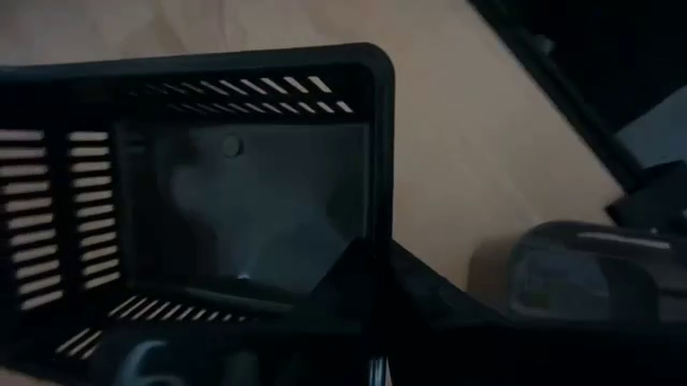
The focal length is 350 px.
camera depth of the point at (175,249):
18.2 centimetres
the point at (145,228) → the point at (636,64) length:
34.1 centimetres
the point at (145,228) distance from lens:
18.6 centimetres
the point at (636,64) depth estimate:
24.7 centimetres
